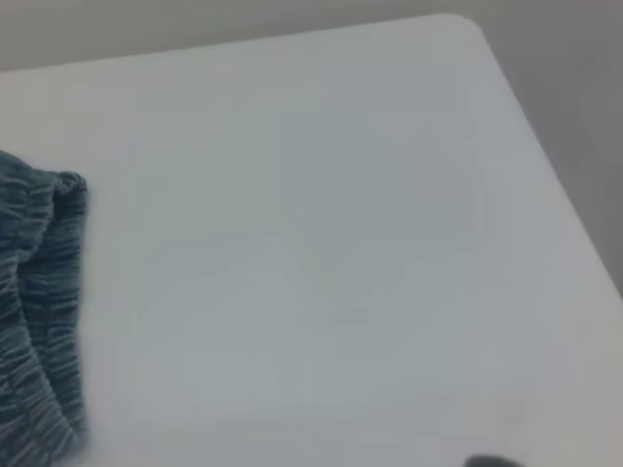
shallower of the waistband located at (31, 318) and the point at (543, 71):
The waistband located at (31, 318).
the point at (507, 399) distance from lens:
19 inches.
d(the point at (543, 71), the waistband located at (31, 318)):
24 inches.
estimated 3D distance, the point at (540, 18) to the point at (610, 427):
20 inches.
